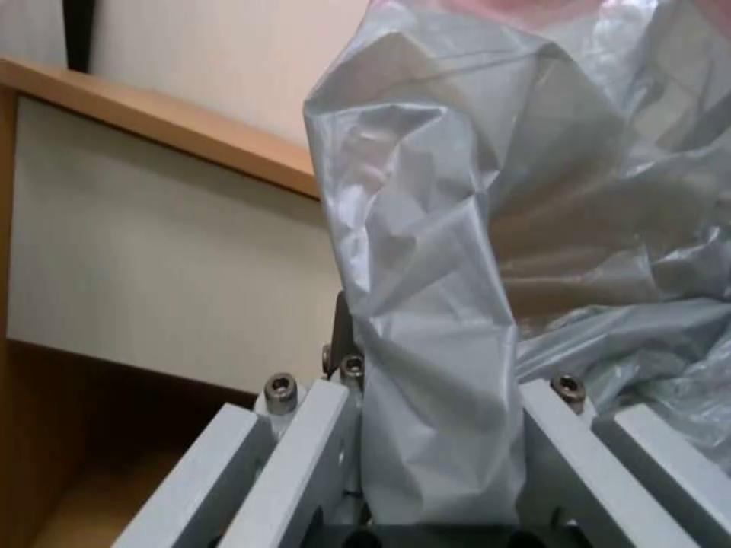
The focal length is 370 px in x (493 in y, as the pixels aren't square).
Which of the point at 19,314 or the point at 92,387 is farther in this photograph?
the point at 92,387

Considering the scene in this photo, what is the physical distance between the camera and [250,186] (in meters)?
0.301

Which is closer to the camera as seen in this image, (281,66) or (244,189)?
(244,189)

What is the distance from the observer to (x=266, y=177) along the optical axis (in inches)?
11.27

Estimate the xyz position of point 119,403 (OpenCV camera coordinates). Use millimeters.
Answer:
(-390, 154, 584)

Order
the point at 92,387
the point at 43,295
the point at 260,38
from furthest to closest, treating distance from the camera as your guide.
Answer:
the point at 260,38 → the point at 92,387 → the point at 43,295

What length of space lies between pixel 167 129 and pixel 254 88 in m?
0.346

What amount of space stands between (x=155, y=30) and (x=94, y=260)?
372 millimetres

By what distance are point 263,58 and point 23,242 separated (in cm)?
38.6

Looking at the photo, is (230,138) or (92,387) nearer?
(230,138)

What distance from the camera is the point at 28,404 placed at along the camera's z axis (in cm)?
34.7

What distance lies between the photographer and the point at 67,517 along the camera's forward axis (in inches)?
17.10

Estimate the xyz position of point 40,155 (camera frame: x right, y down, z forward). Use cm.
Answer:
(-24.2, -6.6, 27.5)

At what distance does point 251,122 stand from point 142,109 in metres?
0.335

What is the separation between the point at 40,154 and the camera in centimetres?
27.4

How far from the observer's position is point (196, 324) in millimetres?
321

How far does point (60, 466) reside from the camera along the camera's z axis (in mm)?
432

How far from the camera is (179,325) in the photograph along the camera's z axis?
31.9cm

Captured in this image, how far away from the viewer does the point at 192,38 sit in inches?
21.85

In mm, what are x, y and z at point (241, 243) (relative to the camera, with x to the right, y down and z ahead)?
(-104, -19, 311)

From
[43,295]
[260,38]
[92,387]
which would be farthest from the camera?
[260,38]

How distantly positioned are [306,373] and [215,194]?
142mm

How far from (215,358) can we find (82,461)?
31.0 centimetres
